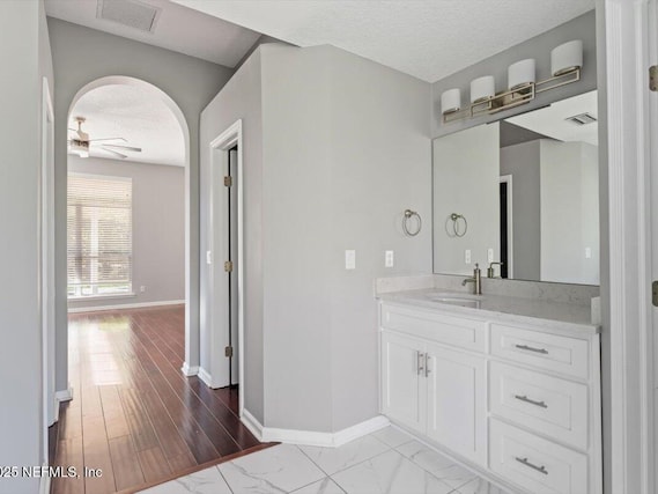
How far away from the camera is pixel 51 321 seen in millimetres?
2718

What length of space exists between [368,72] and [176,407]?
9.18ft

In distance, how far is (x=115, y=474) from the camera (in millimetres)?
2076

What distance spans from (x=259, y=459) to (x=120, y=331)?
4.24 metres

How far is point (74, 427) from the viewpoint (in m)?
2.61

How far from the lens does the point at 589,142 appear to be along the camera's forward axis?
1954mm

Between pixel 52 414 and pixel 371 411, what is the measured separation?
217cm

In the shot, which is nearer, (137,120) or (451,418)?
(451,418)

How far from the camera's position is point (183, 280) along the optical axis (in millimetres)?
8003

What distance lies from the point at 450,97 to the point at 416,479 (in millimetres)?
2361

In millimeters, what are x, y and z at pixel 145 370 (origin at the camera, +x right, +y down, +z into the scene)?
(-1792, 1211, 3779)

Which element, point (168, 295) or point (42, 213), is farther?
point (168, 295)

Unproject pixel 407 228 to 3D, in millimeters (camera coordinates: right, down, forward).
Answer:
(568, -132, 2693)

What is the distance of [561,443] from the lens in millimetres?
1556

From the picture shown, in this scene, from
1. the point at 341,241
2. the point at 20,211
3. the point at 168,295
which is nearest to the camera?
the point at 20,211

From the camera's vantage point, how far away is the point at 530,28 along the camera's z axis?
2.11 m

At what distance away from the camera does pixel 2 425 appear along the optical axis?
1603mm

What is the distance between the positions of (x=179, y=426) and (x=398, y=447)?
4.82 feet

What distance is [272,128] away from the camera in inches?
94.7

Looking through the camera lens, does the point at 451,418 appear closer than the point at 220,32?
Yes

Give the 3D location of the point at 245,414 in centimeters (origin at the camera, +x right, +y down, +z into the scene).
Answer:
(-57, 117, 266)

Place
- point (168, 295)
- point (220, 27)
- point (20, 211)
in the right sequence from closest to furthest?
point (20, 211)
point (220, 27)
point (168, 295)

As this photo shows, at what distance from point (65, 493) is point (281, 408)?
3.72 ft
